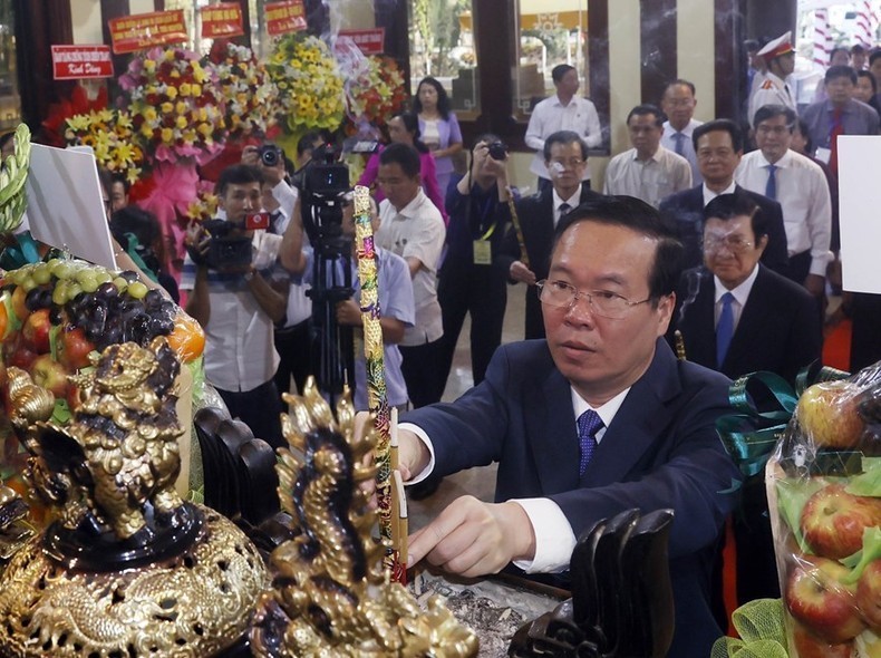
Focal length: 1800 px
Which of the plastic-wrapped red apple at 824,600 and the man's eyeglasses at 593,298 is at the front, depth-wise? -> plastic-wrapped red apple
I want to know how far the point at 56,374 is from the camera. [m] -> 1.91
How much distance separates the camera from the green ribbon bow at 766,423, in m? -> 2.03
Need to know if the point at 478,446 is further from the camera than the point at 323,465. (Y/N) -> Y
